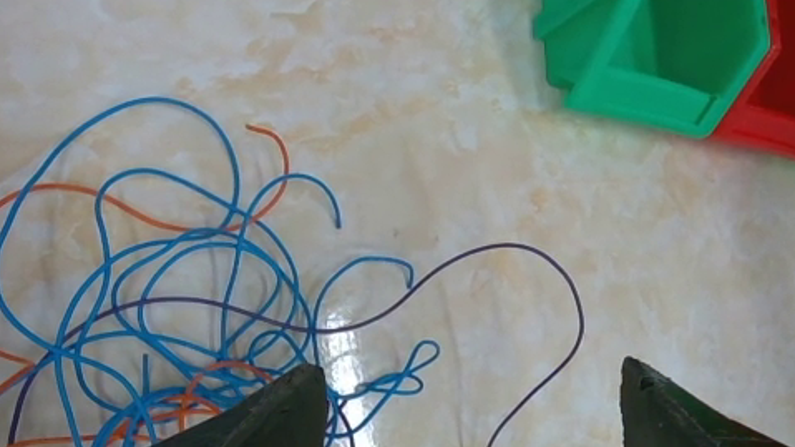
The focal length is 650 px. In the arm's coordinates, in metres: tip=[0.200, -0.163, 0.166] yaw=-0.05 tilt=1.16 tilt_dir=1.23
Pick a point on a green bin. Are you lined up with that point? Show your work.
Green bin: at (651, 24)
Going straight down, the gripper lands at: (273, 399)
Error right in the picture: about 0.244 m
Error up in the picture: about 0.264 m
Picture right, in the arm's axes = (cos(yaw), sin(yaw)) = (cos(-0.05), sin(-0.05)) = (0.999, -0.050)
Picture up, in the arm's axes = (-sin(yaw), cos(yaw)) = (0.050, 0.999)
Move = error right * picture right + error up * picture up = 0.244 * (0.999, -0.050) + 0.264 * (0.050, 0.999) = (0.257, 0.252) m
Goal = tip + move = (0.200, -0.163) + (0.257, 0.252) = (0.457, 0.089) m
Length of the move = sqrt(0.257^2 + 0.252^2) = 0.360 m
Lined up (within 0.02 m)? 0.360 >= 0.02, so no
